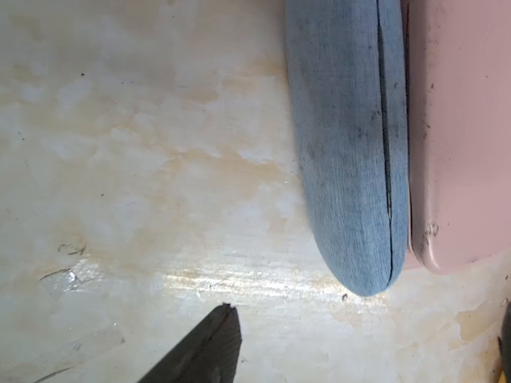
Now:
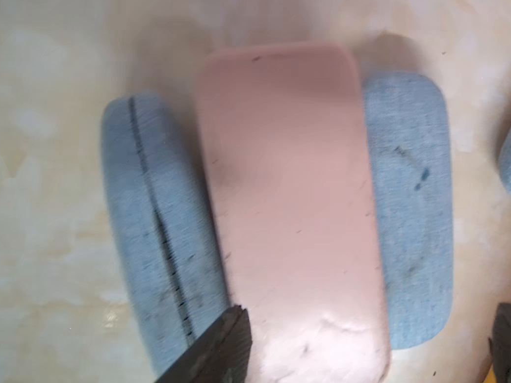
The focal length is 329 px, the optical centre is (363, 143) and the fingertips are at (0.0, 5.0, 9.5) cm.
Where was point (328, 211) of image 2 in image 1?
[510, 62]
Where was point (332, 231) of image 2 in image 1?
[509, 83]
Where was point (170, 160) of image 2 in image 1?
out of view
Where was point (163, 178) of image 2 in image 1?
out of view
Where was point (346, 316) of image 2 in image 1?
[507, 171]
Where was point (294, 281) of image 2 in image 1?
[475, 126]
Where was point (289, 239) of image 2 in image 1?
[478, 82]
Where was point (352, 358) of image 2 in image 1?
[506, 213]
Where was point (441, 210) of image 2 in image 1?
out of view
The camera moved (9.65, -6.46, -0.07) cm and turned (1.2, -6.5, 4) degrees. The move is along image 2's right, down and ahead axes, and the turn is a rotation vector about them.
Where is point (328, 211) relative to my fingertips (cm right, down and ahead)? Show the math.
Match in image 1: (510, 62)
Lens distortion: small
With the camera's turn undone = (510, 62) rotated by (-1.2, 6.5, -4) degrees = (550, 53)
Disparity in x = 550 − 328 = 222 px
Pixels from centre = 550 − 363 = 187 px
Depth = (focal length × move right − pixels from centre × move ahead) / disparity = (329 × 9.65 − 187 × (-0.07)) / 222 = (3174.85 − (-13.09)) / 222 = 3187.94 / 222 = 14.4 cm
Right of the camera ≈ -1.5 cm
Down from the camera ≈ 2.8 cm
From the fingertips = (right, down, depth) − fingertips = (-1.5, 2.8, 14.4) − (0.0, 5.0, 9.5) = (-1.5, -2.2, 4.9) cm
If I closed now, would that point be between the fingertips? no
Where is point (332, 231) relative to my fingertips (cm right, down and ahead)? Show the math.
Match in image 1: (509, 83)
Lens distortion: small
With the camera's turn undone = (509, 83) rotated by (-1.2, 6.5, -4) degrees = (551, 75)
Disparity in x = 551 − 332 = 219 px
Pixels from centre = 551 − 363 = 188 px
Depth = (focal length × move right − pixels from centre × move ahead) / disparity = (329 × 9.65 − 188 × (-0.07)) / 219 = (3174.85 − (-13.16)) / 219 = 3188.01 / 219 = 14.6 cm
Right of the camera ≈ -1.4 cm
Down from the camera ≈ 3.7 cm
From the fingertips = (right, down, depth) − fingertips = (-1.4, 3.7, 14.6) − (0.0, 5.0, 9.5) = (-1.4, -1.3, 5.1) cm
If I closed now, would that point be between the fingertips? no
